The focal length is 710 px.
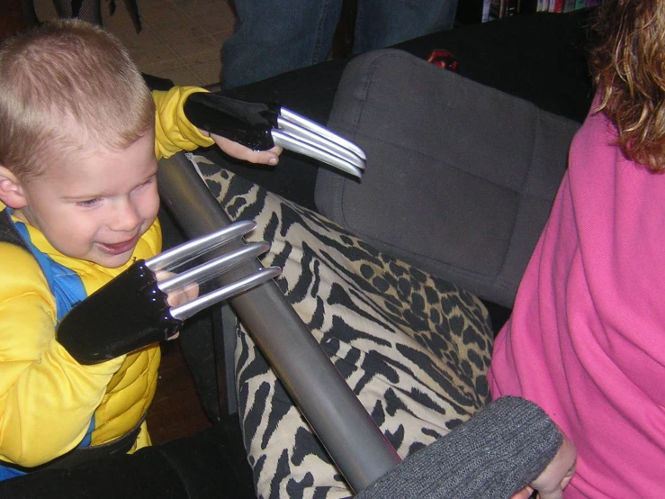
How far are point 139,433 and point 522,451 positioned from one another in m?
0.63

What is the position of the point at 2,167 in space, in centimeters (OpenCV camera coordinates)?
(-36, -9, 76)

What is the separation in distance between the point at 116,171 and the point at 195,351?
1.88ft

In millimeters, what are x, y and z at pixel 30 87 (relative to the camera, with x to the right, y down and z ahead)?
(-309, -165, 722)

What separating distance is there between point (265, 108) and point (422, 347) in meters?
0.45

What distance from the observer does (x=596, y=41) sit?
1.29 meters

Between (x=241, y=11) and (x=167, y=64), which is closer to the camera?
(x=241, y=11)

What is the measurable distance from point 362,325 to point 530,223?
1.76 ft

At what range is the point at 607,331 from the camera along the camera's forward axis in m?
0.85

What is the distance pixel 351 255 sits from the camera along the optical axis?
1118 mm

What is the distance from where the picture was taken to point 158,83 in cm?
112

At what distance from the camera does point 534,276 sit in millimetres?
1029

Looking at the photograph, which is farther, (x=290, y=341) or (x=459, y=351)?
(x=459, y=351)

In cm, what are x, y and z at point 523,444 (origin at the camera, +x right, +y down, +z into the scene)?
(16, 17, 60)

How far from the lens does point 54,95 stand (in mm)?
720

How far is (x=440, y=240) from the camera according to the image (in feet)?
4.03

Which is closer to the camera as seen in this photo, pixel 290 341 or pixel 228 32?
pixel 290 341

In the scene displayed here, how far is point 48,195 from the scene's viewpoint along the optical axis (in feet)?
2.44

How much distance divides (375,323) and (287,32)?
2.68 feet

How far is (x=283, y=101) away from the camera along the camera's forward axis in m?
1.21

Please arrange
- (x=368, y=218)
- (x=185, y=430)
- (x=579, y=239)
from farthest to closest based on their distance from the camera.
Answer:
(x=185, y=430)
(x=368, y=218)
(x=579, y=239)

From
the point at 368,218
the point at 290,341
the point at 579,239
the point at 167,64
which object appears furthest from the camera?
the point at 167,64

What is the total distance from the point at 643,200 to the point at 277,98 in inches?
24.5
